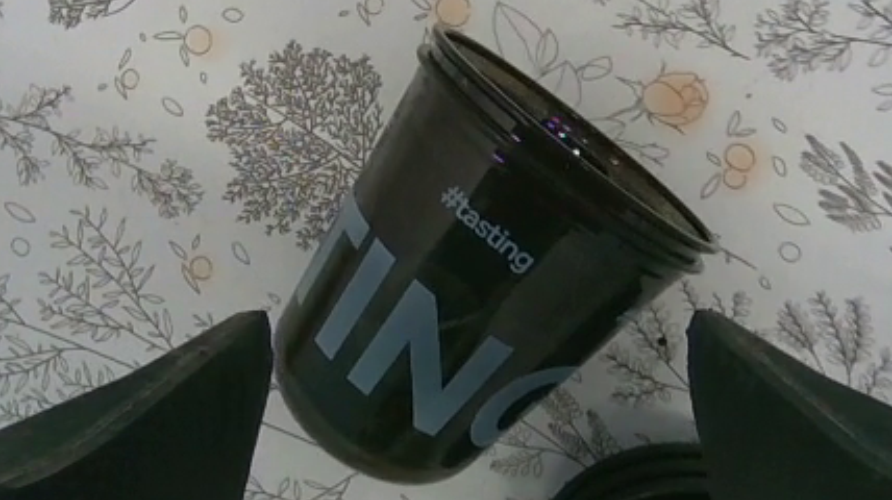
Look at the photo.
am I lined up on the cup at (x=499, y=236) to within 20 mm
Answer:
Yes.
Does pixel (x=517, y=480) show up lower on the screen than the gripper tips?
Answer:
Yes.
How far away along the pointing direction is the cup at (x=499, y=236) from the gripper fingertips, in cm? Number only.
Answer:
2.8
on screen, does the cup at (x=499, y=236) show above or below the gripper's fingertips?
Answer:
Above.
